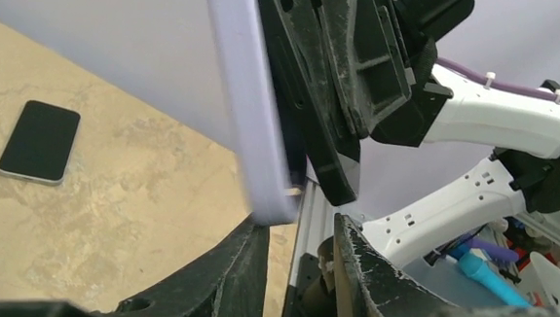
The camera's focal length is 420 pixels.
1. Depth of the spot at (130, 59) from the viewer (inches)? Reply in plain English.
Somewhere near 30.2in.
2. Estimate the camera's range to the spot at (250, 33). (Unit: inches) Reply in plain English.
Looks like 4.1in.
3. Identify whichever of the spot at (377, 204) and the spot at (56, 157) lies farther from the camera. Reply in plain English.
The spot at (377, 204) sits farther back.
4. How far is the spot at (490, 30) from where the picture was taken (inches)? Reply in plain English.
Close to 24.9in.
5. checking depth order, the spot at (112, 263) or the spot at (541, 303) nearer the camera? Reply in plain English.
It looks like the spot at (112, 263) is nearer.
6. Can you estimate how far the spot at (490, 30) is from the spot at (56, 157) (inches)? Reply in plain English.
Around 26.0in.
